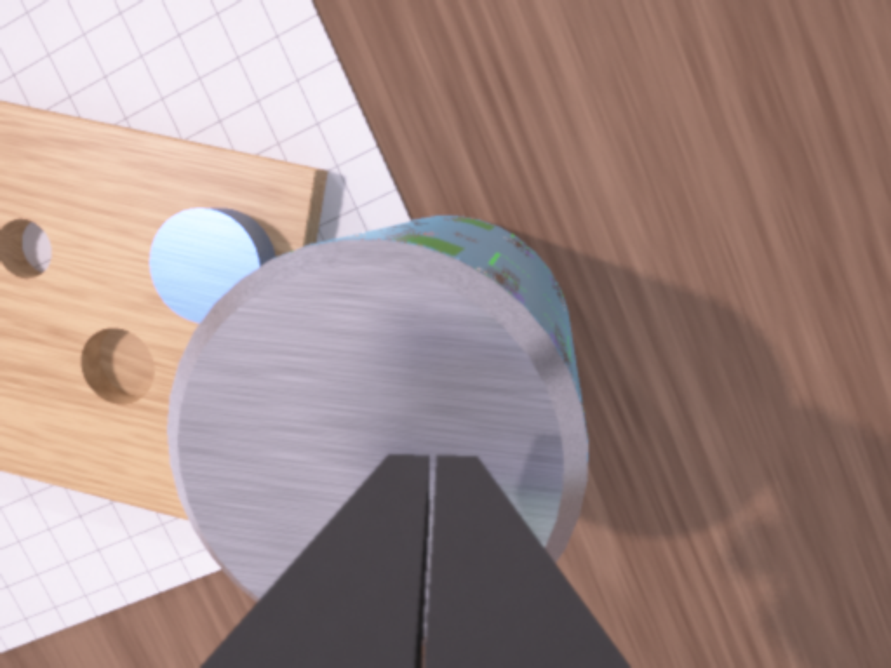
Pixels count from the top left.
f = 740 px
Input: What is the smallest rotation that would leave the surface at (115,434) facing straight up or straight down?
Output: 0°
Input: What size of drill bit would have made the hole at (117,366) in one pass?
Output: 2.5 centimeters
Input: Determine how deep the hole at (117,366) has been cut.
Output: 1.0 centimeters
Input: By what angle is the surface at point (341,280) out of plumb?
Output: 90°
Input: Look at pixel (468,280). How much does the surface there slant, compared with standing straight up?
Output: 44°
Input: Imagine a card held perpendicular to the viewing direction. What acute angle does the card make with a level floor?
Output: 14°
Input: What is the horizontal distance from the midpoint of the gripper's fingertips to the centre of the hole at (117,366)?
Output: 12.2 centimeters
